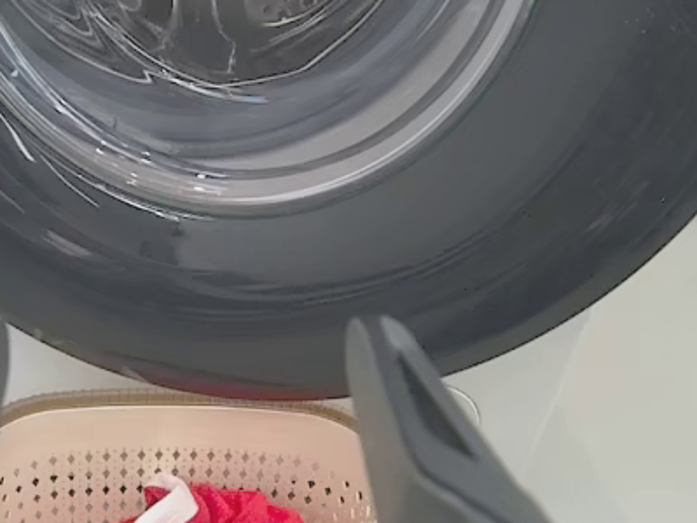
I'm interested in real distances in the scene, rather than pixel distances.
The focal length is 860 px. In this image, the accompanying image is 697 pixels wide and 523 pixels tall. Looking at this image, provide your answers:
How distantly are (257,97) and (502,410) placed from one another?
29.8cm

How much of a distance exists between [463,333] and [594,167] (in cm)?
10.0

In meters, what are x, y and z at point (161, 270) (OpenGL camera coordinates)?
(-0.105, -0.006, -0.475)

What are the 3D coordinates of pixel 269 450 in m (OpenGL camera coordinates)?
(-0.053, -0.130, -0.587)

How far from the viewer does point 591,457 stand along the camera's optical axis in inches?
36.09

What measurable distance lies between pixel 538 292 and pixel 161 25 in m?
0.259

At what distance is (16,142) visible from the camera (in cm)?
46.1

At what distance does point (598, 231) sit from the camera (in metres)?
0.412

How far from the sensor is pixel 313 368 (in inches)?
17.77

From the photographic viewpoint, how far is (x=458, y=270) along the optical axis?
44.9cm

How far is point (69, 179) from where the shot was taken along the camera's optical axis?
469 millimetres

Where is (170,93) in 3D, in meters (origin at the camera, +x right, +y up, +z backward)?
(-0.107, 0.101, -0.509)

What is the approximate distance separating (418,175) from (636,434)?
0.608 meters

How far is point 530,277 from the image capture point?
1.413 feet

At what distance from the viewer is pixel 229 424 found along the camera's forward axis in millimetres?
579

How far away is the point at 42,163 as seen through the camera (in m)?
0.465

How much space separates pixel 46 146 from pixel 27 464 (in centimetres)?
22.5

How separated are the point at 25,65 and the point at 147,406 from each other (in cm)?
23.8
